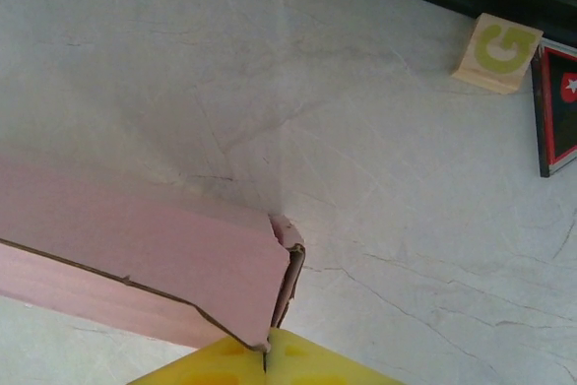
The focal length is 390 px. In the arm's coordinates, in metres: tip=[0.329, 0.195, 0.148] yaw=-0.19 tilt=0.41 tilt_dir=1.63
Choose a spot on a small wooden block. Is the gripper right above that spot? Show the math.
Small wooden block: at (501, 48)
Where the gripper would land: (287, 250)
Offset right in the picture ≈ 0.106 m
Offset up in the picture ≈ 0.103 m
Picture right, in the arm's axes = (cos(yaw), sin(yaw)) = (cos(-0.19), sin(-0.19)) = (0.982, -0.189)
Picture up, in the arm's axes = (-sin(yaw), cos(yaw)) = (0.189, 0.982)
Move = offset right × picture right + offset up × picture up = 0.106 × (0.982, -0.189) + 0.103 × (0.189, 0.982) = (0.124, 0.081) m
Goal = tip + move = (0.329, 0.195) + (0.124, 0.081) = (0.453, 0.276) m
Length of the move = √(0.124² + 0.081²) = 0.148 m
Lined up (within 0.02 m)? 0.148 ≥ 0.02, so no
